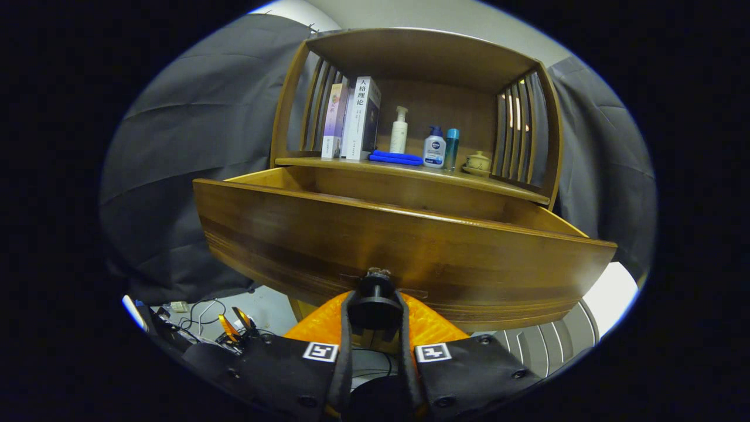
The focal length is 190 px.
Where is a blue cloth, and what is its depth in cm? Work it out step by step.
Location: (389, 157)
Edge pixels: (370, 154), (422, 161)
Apparent size = sqrt((422 - 370)^2 + (161 - 154)^2) = 52 px
Actual size ≈ 13.2 cm
Depth = focal length * actual size / apparent size = 190 * 13.2 / 52 = 48.2 cm
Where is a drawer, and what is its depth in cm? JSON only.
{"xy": [306, 224], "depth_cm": 13.9}
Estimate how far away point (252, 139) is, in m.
0.685
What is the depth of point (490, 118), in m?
0.488
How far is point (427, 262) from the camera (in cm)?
13.4
